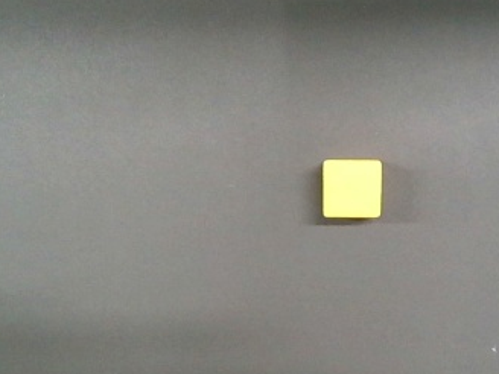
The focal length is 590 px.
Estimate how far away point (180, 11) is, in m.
0.545
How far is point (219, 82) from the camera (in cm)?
55.2
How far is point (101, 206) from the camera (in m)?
0.573
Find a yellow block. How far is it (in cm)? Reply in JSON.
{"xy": [353, 187], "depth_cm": 51.2}
